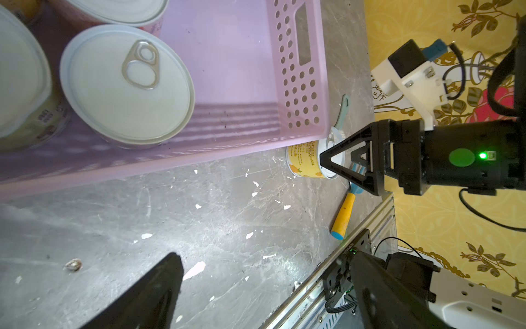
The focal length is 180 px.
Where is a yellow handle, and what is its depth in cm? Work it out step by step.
Position in the image: (340, 224)
Edges: (336, 238), (351, 193)
Size in pixels = sqrt((351 - 336)^2 + (238 - 193)^2) = 47 px
Physical size ≈ 10.3 cm
Depth = focal length * physical size / size in pixels = 180 * 10.3 / 47 = 39.4 cm
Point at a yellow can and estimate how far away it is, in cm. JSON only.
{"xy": [304, 153], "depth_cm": 27.6}
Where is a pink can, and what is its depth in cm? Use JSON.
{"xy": [85, 14], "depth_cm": 11.5}
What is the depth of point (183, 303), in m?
0.20
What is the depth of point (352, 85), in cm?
44.8
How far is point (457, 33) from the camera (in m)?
0.43
